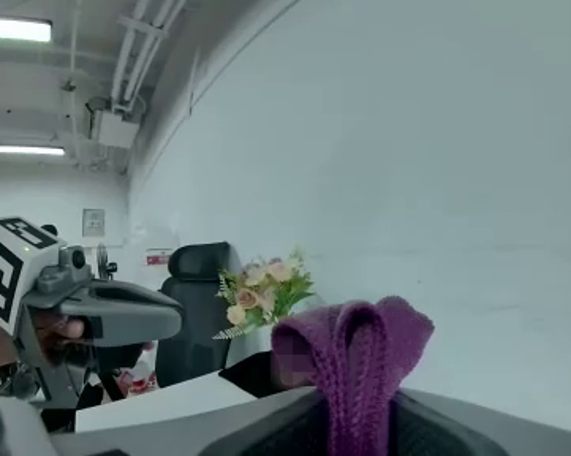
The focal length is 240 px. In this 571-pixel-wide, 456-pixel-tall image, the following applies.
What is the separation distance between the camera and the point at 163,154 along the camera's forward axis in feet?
6.922

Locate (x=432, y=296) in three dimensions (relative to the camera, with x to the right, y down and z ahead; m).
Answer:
(0.276, 0.129, 0.382)

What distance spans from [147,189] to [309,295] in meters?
2.470

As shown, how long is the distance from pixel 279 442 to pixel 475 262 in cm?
42.2

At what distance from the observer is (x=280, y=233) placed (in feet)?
2.498

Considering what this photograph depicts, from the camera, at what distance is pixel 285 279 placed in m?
0.431

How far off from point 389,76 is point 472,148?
11.20 inches

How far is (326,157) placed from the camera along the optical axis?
638 mm

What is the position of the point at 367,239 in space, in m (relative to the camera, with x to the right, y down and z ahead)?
(0.182, 0.024, 0.515)

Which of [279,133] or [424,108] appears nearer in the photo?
[424,108]

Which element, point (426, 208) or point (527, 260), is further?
point (426, 208)

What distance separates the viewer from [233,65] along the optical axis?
1234 millimetres

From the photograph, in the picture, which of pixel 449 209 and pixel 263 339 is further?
pixel 263 339

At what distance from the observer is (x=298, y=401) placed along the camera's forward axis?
7.9 cm

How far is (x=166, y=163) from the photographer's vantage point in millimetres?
1979

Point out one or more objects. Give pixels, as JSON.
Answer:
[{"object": "cloth", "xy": [355, 338]}]

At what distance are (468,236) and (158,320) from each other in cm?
45.5

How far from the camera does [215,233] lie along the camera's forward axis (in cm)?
113.4
